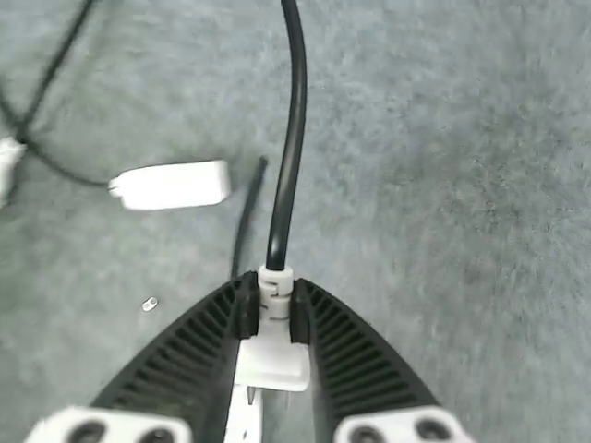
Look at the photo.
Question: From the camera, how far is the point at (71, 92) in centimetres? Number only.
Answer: 23.3

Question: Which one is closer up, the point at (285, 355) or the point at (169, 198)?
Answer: point at (285, 355)

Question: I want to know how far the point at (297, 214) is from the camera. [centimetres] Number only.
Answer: 24.9

